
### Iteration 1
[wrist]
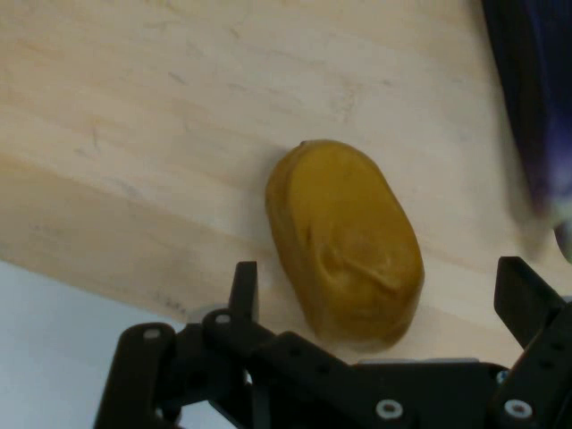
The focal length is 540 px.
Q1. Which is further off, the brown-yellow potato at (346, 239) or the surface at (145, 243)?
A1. the surface at (145, 243)


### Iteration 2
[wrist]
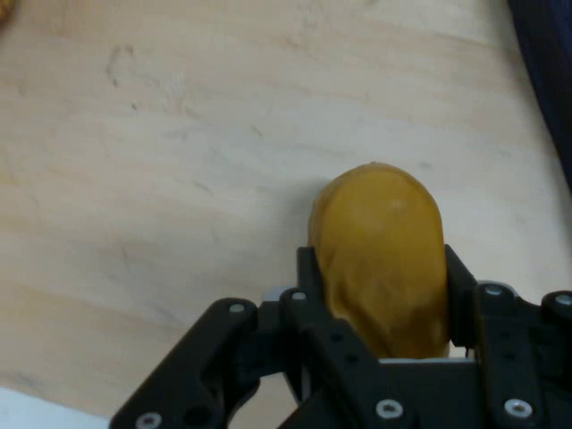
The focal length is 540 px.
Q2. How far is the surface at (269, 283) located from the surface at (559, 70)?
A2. 15.5 cm

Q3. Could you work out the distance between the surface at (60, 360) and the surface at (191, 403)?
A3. 16.5 cm


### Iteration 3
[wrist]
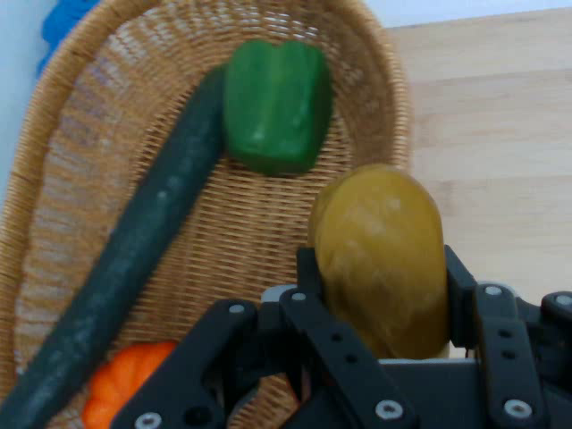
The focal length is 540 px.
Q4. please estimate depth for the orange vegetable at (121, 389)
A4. 34.8 cm

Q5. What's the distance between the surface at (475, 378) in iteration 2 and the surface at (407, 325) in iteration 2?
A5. 5.0 cm

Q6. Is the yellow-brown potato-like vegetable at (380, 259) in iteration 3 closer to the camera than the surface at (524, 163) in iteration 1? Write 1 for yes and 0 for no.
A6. 1

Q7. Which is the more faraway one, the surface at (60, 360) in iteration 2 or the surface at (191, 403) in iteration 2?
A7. the surface at (60, 360) in iteration 2

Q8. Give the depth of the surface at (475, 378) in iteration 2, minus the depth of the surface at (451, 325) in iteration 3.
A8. -5.3 cm

